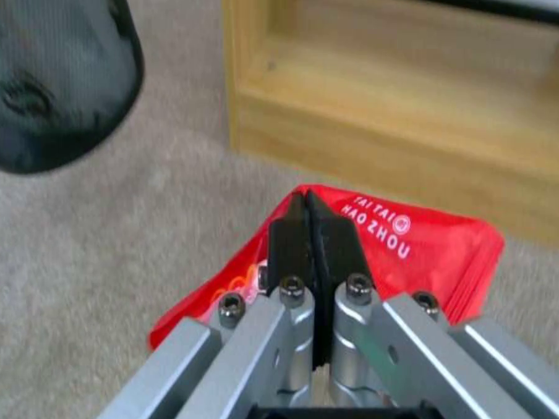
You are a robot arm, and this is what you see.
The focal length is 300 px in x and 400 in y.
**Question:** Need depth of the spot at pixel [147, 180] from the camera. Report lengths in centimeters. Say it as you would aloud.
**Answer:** Forty-seven centimetres

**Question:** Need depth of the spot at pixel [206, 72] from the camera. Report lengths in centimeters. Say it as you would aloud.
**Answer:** Sixty-three centimetres

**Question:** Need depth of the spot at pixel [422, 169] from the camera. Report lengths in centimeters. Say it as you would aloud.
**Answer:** Forty-four centimetres

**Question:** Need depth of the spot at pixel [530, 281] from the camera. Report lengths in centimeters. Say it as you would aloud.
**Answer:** Forty-one centimetres

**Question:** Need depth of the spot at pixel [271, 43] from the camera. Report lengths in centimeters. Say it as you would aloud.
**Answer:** Fifty-two centimetres

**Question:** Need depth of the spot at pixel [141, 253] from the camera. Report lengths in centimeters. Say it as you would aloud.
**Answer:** Forty centimetres

